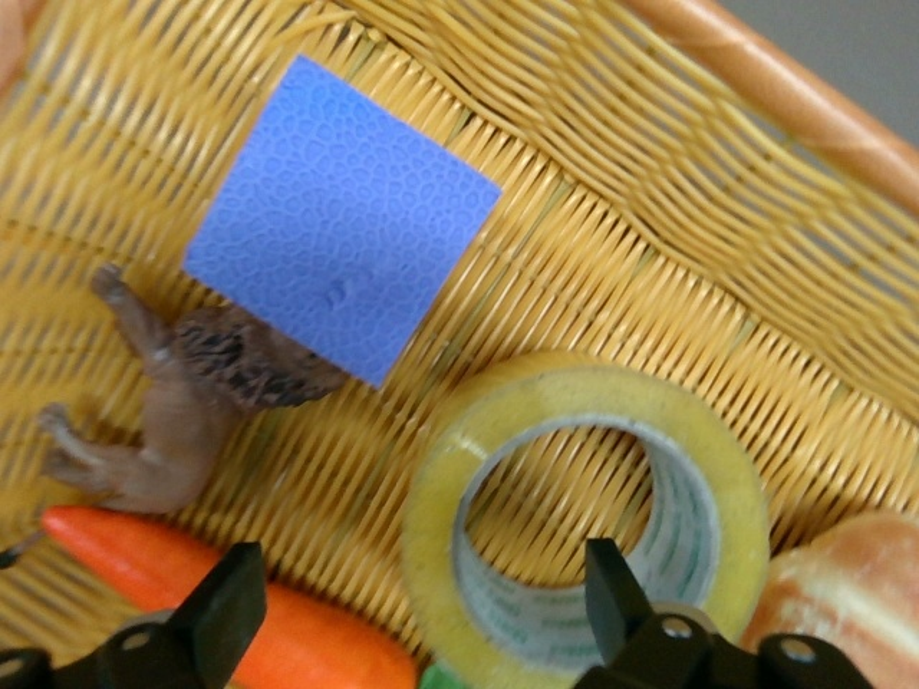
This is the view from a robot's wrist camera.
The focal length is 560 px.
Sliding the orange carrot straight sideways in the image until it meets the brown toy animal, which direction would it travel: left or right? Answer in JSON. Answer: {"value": "left"}
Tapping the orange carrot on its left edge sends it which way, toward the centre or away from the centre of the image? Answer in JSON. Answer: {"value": "toward the centre"}
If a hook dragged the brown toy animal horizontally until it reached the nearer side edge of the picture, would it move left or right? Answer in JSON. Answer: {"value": "left"}
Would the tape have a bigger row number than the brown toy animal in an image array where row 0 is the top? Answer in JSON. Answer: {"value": "yes"}
